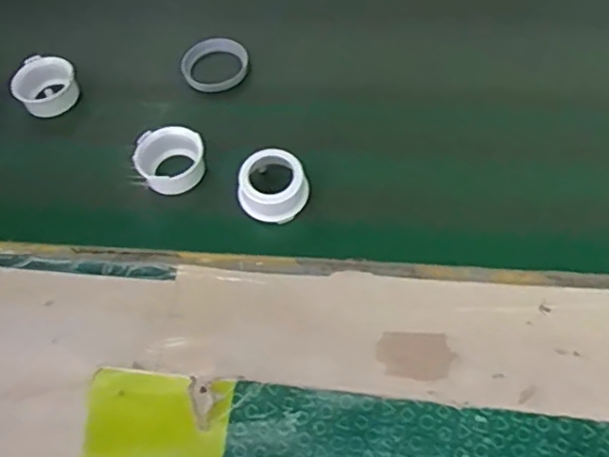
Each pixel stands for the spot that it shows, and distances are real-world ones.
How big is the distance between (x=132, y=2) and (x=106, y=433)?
20.87 inches

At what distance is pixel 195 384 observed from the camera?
43.3 cm

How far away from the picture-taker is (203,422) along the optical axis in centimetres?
41.7

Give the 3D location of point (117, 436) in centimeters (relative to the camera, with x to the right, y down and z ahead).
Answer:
(-11.8, 13.0, 42.2)

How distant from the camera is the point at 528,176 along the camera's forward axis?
0.525m

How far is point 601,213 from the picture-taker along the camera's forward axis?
20.16 inches

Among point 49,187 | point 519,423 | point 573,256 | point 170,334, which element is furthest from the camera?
point 49,187

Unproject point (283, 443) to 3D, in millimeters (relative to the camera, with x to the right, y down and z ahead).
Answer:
(-13, 131, 410)

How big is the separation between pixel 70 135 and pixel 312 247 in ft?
0.818

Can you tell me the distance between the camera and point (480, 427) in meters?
0.407

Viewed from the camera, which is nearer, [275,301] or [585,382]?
[585,382]

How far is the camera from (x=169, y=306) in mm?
465

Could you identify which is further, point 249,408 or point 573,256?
point 573,256

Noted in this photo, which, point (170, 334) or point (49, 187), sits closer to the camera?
point (170, 334)

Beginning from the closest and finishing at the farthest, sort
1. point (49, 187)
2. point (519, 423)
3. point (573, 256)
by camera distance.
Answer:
point (519, 423) → point (573, 256) → point (49, 187)

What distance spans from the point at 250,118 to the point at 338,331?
0.210m

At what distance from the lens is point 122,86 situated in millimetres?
602

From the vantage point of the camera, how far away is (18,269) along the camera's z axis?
0.489m

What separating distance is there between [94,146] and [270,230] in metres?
0.192

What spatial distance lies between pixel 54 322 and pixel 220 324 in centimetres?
11.8

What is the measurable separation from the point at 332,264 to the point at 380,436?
12.5 centimetres

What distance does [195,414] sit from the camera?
42.1 cm

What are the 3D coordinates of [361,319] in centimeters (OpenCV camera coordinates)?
(3.8, 6.1, 44.8)
